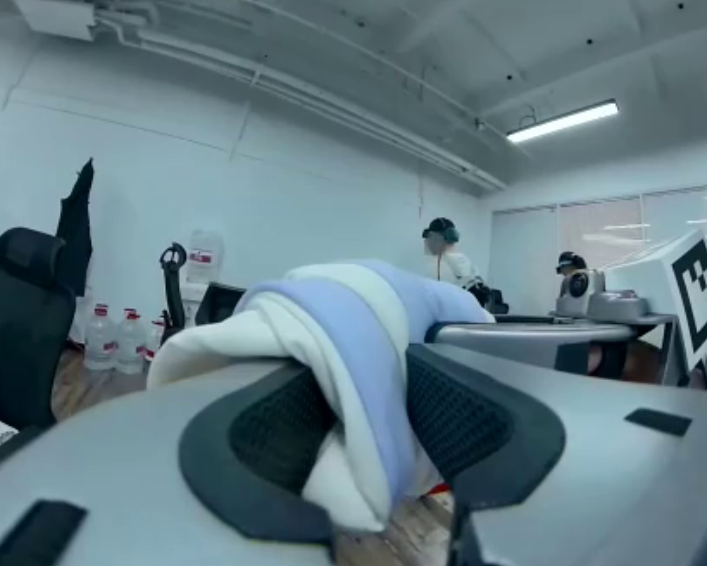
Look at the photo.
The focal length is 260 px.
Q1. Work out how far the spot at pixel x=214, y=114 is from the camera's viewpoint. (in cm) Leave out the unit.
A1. 195

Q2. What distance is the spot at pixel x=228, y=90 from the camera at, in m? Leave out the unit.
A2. 1.95

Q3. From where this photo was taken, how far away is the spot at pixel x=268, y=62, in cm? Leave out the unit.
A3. 193

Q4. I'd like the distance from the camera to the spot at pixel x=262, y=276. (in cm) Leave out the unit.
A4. 243

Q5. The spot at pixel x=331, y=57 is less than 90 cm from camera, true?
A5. No.

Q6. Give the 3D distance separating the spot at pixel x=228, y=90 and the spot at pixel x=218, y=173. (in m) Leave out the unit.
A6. 0.87

